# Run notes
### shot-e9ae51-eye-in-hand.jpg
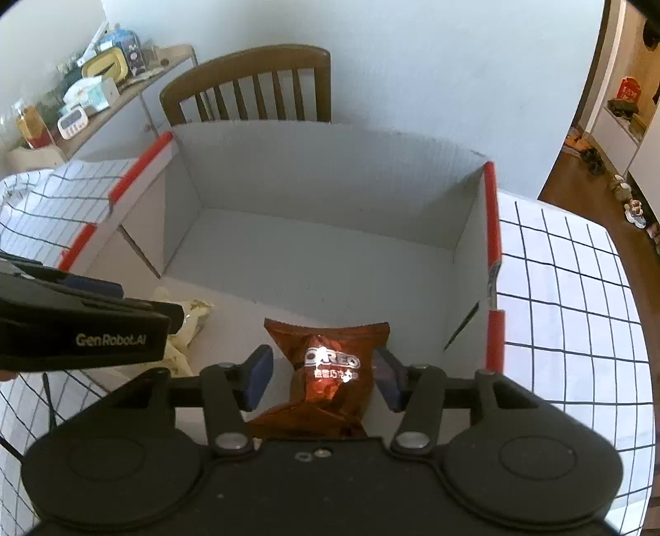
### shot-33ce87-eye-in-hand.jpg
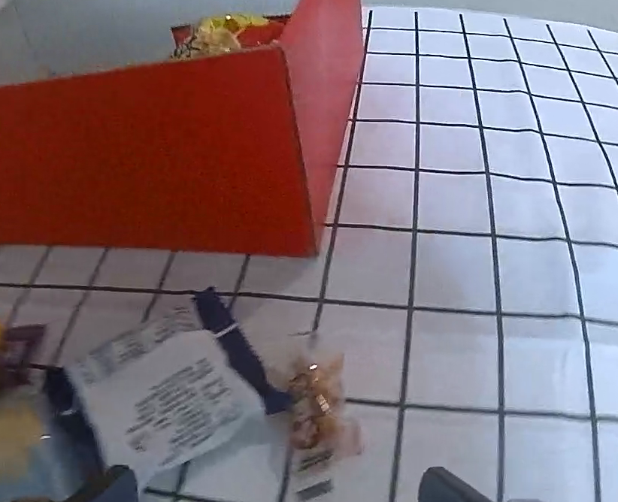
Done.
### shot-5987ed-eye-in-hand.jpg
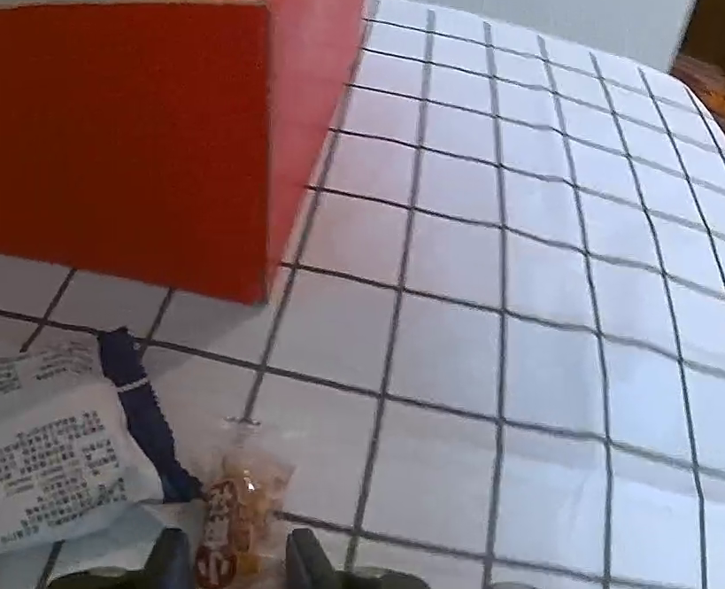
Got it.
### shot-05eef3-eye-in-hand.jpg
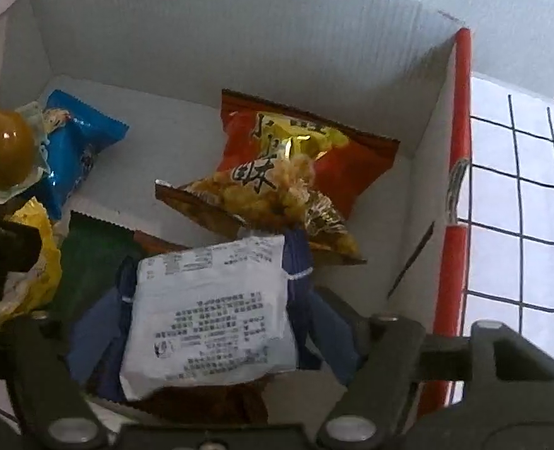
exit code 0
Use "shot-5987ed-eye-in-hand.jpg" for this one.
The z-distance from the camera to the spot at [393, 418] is 199 mm.
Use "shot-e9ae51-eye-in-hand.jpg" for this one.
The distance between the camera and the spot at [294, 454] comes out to 54 mm.
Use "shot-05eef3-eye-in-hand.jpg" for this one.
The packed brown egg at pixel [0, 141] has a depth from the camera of 206 mm.
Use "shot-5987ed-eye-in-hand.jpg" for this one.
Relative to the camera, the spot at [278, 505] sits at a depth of 168 mm.
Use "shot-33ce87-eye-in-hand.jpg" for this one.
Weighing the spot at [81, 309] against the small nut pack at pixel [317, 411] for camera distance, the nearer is the small nut pack at pixel [317, 411].
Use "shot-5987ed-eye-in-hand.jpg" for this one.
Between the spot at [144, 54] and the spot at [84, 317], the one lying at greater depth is the spot at [84, 317].
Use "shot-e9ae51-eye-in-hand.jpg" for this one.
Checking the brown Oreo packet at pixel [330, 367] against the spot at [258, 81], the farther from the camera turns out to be the spot at [258, 81].
